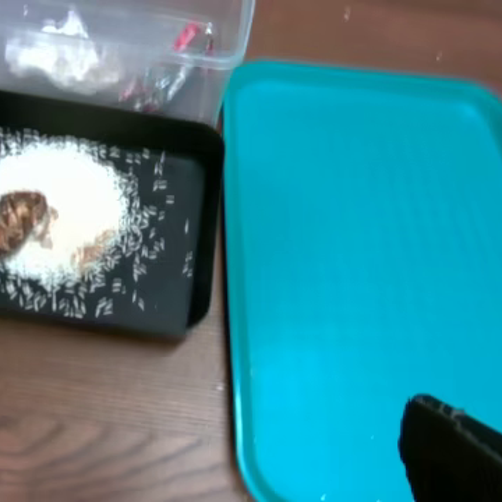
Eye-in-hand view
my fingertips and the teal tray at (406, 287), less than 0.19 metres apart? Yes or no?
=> no
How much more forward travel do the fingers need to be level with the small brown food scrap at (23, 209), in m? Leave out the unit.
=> 0.245
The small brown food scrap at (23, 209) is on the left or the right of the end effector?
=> left
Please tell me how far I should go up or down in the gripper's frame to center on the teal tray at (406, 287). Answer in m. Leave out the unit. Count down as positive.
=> 0.119
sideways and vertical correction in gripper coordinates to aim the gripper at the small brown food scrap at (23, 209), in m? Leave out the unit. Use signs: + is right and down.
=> (-0.122, 0.048)
